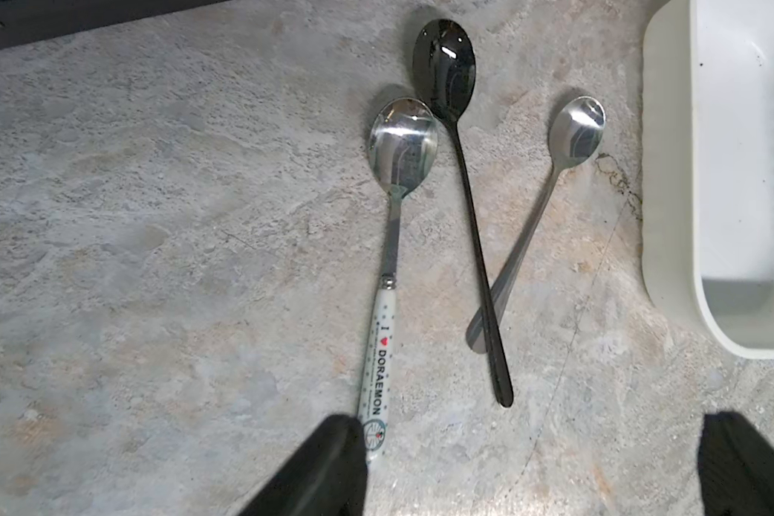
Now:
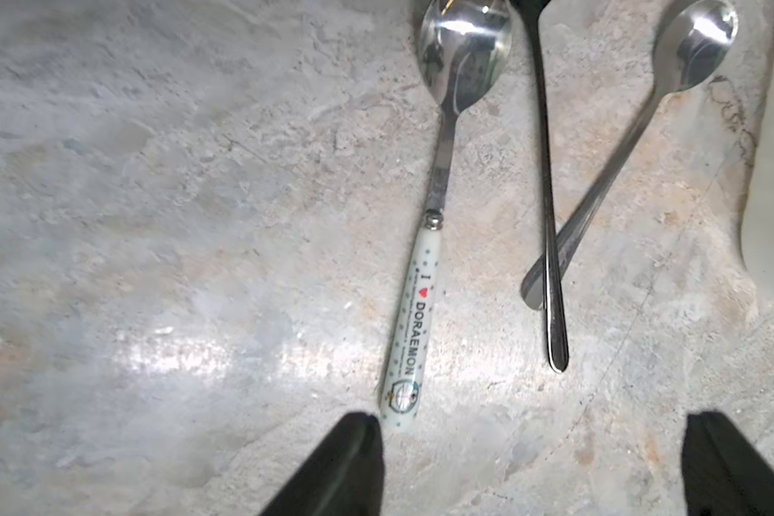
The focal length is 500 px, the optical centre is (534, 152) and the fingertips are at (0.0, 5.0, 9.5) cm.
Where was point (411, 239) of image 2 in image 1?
[371, 301]
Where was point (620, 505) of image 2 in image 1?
out of view
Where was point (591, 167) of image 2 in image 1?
[512, 231]
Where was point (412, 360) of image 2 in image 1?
[378, 401]
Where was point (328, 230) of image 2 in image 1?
[304, 299]
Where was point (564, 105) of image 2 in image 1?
[484, 186]
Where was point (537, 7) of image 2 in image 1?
[454, 115]
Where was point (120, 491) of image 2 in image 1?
out of view
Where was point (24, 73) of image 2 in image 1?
[76, 197]
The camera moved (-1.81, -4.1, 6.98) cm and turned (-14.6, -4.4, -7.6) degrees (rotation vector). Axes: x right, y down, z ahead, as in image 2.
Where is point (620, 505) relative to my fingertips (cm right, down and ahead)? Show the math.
Match in image 1: out of view, so can't triangulate
Depth ≈ 27.3 cm
Right of the camera ≈ 4.7 cm
Down from the camera ≈ 18.0 cm
From the fingertips = (right, down, depth) - fingertips = (4.7, 18.0, 27.3) - (0.0, 5.0, 9.5) = (4.7, 13.0, 17.8) cm
Would closing now pinch that exact spot? no
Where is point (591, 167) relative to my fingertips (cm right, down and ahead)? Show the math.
Match in image 1: (512, 231)
Lens distortion: small, but non-square pixels can throw off triangulation
Depth ≈ 24.1 cm
Right of the camera = (x - centre x) * depth / focal length = (591 - 534) * 24.1 / 500 = 2.7 cm
Down from the camera = (y - centre y) * depth / focal length = (167 - 152) * 24.1 / 500 = 0.7 cm
From the fingertips = (right, down, depth) - fingertips = (2.7, 0.7, 24.1) - (0.0, 5.0, 9.5) = (2.7, -4.3, 14.6) cm
Would closing now pinch that exact spot? no
